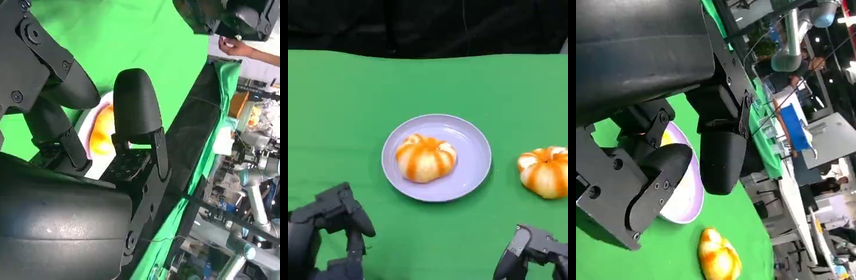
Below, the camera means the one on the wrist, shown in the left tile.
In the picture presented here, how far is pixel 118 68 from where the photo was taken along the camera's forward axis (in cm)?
40.3

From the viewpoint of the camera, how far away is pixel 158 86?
570 millimetres

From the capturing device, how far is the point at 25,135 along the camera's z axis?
0.929 feet

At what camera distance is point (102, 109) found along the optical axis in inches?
15.09

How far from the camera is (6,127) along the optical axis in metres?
0.254

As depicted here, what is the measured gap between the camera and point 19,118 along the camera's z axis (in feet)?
0.880
